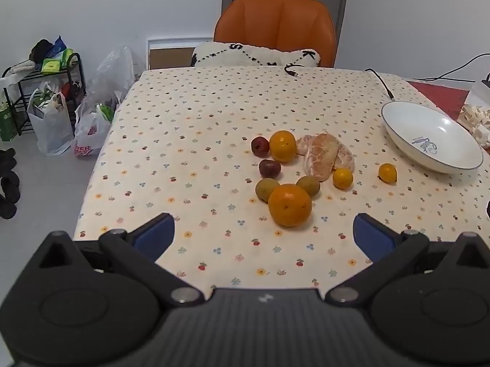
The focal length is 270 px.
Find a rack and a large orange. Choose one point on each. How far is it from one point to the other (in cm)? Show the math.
Rack: pixel (72, 101), depth ~ 145.3 cm
Large orange: pixel (289, 201), depth ~ 25.6 cm
Difference in the image plane ~ 136.3 cm
Depth difference = 145.3 - 25.6 = 119.7 cm
Distance = sqrt(difference in the image plane**2 + depth difference**2) = sqrt(136.3**2 + 119.7**2) = 181.4 cm
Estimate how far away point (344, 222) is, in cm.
28.3
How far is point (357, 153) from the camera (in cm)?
39.0
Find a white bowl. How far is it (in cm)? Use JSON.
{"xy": [433, 140], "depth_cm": 44.2}
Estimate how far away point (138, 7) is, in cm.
143.8
